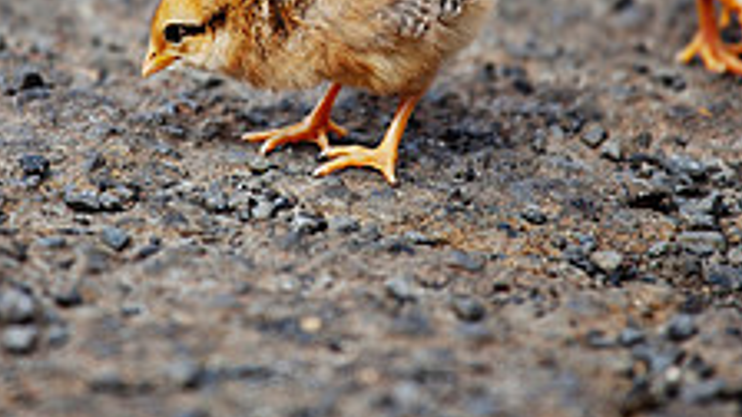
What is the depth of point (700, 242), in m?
4.43
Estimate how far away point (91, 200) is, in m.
4.41
